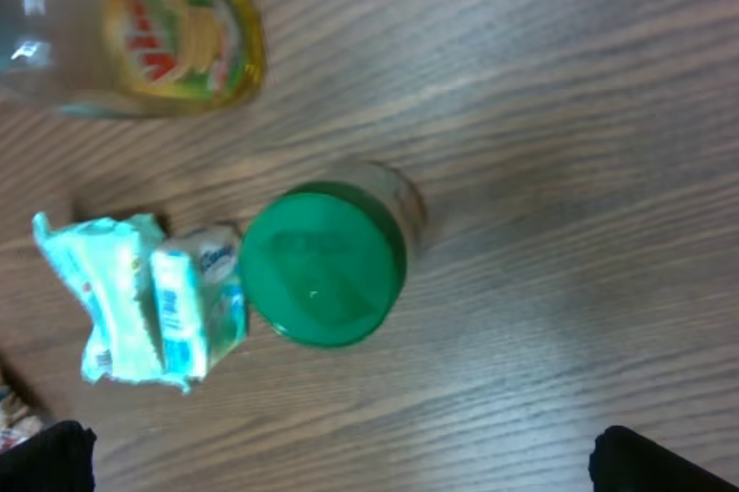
Query: Before approaching the bottle at (110, 53), how far must I move horizontally and vertically to be lined up, in mm? Number only. Use signs: + is right and down.
Result: [-78, -67]
Query: Given the gripper's current pointing direction, how far ahead of the fingertips is the bottle at (110, 53), in mm? Number only.
Result: 99
Query: Check the distance from my fingertips to the green-lidded jar. (in mm) Number only.
Result: 106
